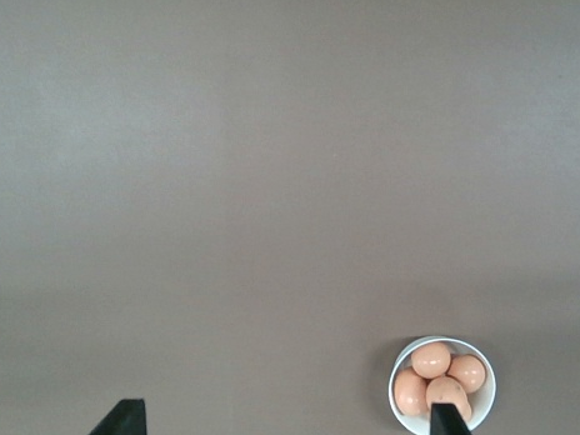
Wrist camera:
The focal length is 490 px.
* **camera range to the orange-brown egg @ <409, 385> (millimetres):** 535
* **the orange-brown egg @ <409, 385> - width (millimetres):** 34
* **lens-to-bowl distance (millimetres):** 545
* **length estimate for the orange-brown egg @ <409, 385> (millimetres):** 49
